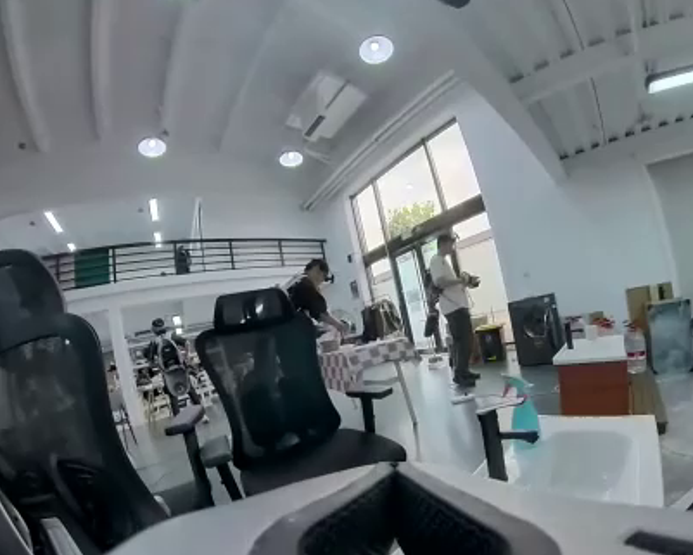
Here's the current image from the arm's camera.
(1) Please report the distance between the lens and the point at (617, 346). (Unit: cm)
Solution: 103.4cm
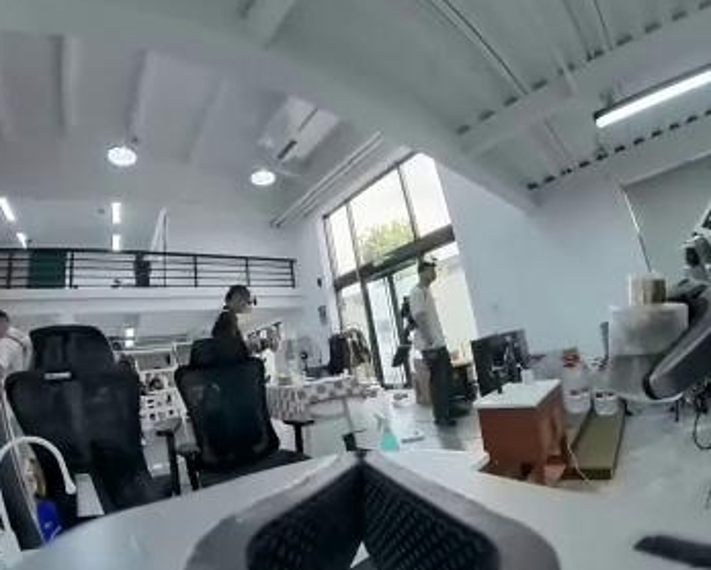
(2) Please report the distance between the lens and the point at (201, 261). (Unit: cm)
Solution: 679.2cm
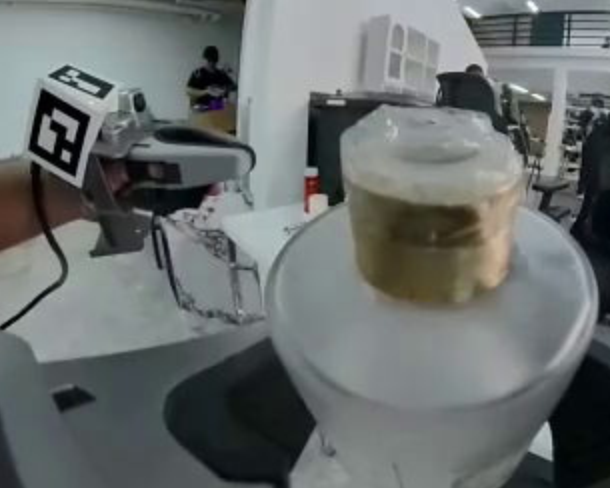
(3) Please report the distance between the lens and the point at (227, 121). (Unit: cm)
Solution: 286.0cm
